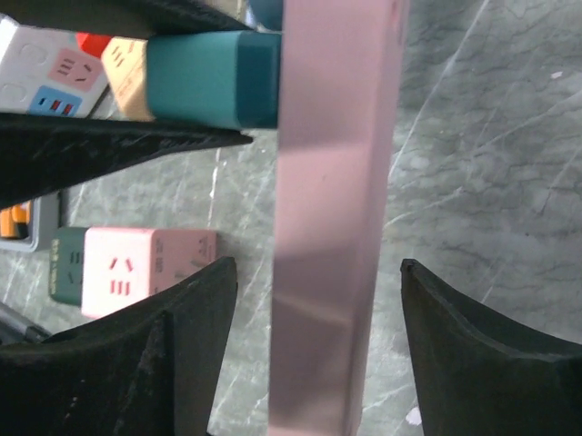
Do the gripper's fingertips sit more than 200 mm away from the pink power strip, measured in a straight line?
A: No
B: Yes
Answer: A
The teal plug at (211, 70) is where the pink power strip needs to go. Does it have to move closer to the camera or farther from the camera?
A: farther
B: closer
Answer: B
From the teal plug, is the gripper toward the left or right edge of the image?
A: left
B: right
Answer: B
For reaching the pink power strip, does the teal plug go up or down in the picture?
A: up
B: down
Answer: B
